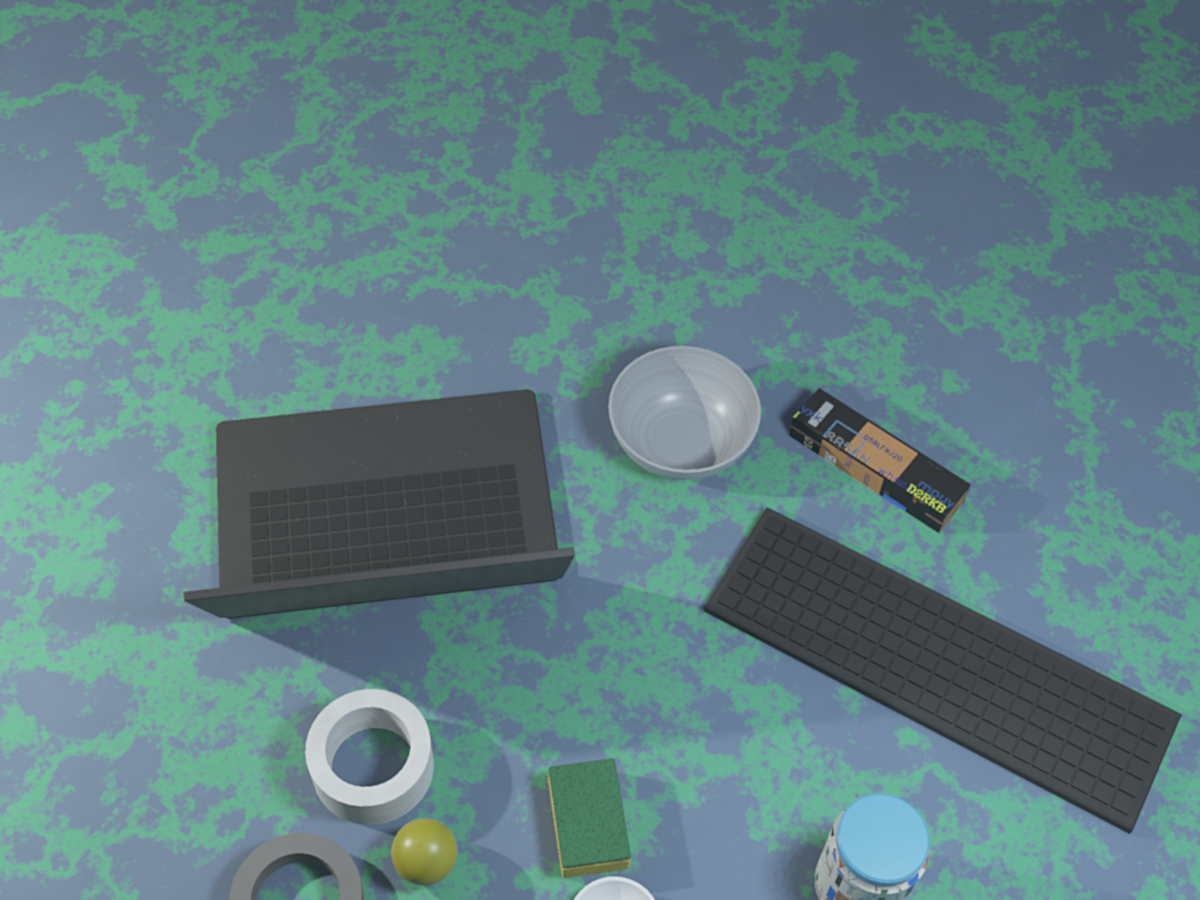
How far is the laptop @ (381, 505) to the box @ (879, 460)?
50 centimeters

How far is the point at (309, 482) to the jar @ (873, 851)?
67 centimeters

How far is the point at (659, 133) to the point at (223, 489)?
67 centimeters

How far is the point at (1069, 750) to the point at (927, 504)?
27 centimeters

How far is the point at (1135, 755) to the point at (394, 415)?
79 centimeters

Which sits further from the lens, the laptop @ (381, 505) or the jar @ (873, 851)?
the laptop

